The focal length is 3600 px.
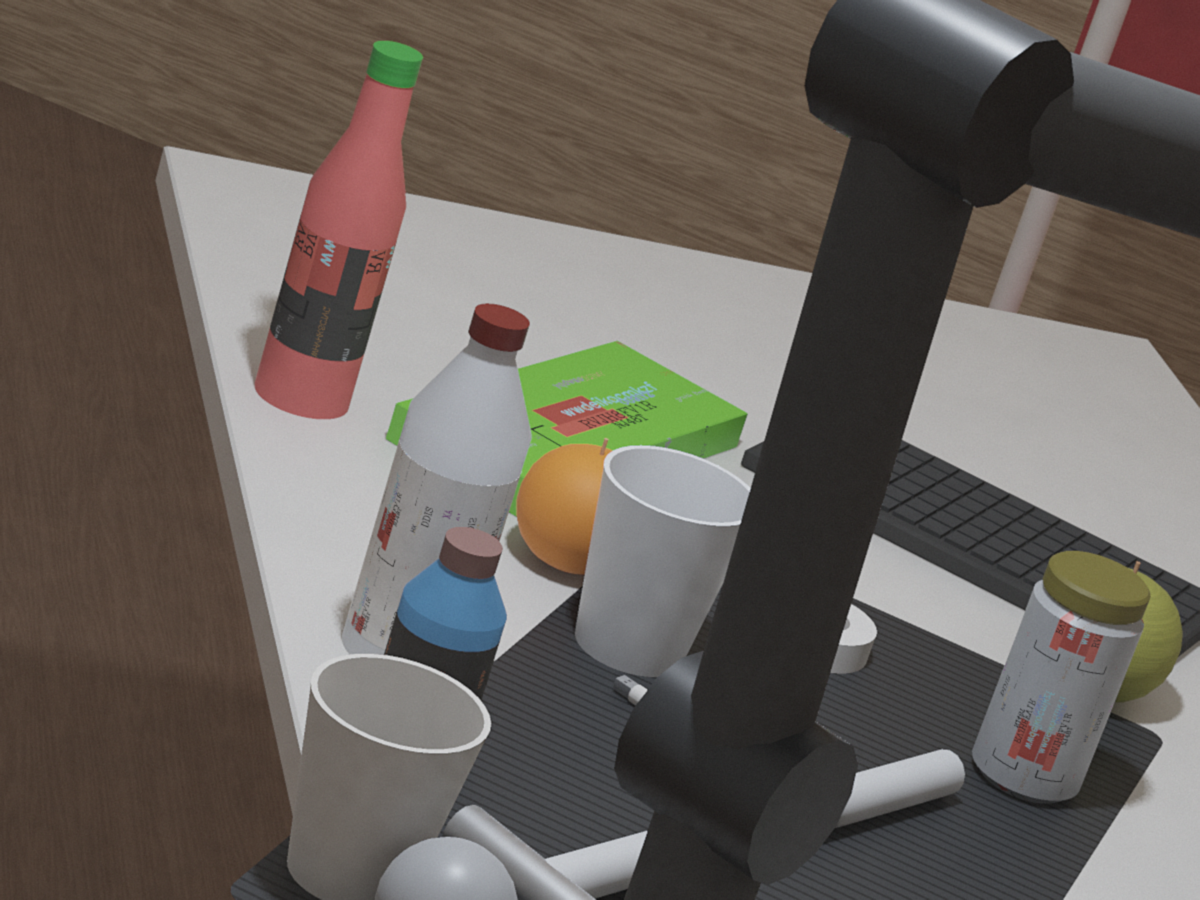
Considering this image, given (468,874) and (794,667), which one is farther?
(468,874)

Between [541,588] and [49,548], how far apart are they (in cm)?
156.3

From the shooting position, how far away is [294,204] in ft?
8.200

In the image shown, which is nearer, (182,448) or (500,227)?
(500,227)

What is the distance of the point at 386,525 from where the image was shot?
190.1 centimetres

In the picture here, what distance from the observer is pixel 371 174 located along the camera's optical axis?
6.994 feet

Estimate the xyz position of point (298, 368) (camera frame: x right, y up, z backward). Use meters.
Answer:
(-0.182, 0.049, -2.175)

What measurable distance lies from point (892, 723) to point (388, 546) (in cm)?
32.9

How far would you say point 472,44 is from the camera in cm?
442.2

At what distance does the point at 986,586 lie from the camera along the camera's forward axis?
2.243 metres

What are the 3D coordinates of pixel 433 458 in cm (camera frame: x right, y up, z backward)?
(-8.7, -0.4, -187.3)

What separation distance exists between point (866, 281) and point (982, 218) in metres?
2.905

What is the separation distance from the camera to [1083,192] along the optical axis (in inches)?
55.26

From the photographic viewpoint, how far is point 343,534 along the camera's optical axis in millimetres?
2060

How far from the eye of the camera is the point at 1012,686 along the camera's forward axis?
198.8cm

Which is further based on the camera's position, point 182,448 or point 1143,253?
point 1143,253

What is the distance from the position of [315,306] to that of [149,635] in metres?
1.342
